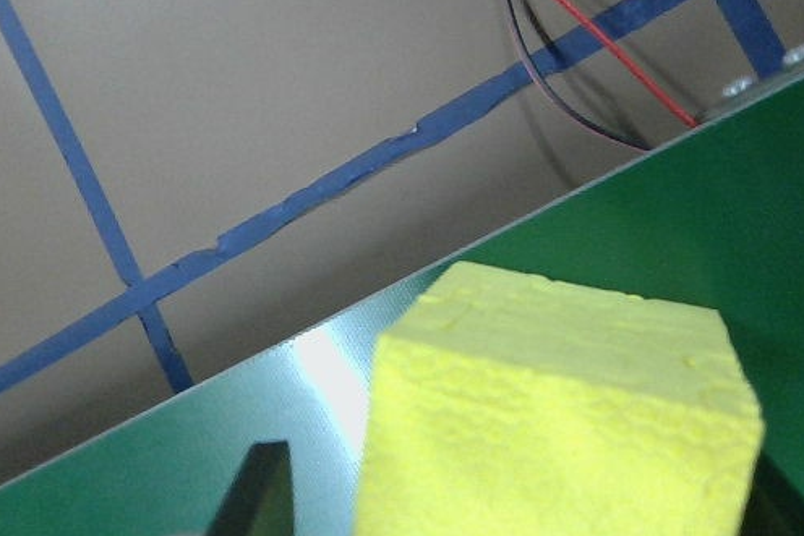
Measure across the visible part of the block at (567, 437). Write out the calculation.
Physical size ≈ 6.6 cm
Endpoints: (368, 414), (756, 460)
Size in the image = √((756 − 368)² + (460 − 414)²) = 391 px
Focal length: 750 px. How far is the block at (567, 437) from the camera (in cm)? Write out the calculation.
Depth = focal length × physical size / size in the image = 750 × 6.6 / 391 = 12.7 cm
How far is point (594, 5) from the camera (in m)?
0.237
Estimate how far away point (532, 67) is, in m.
0.235
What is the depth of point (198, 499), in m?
0.209
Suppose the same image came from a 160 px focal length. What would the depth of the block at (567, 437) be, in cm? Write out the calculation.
Depth = focal length × physical size / size in the image = 160 × 6.6 / 391 = 2.7 cm
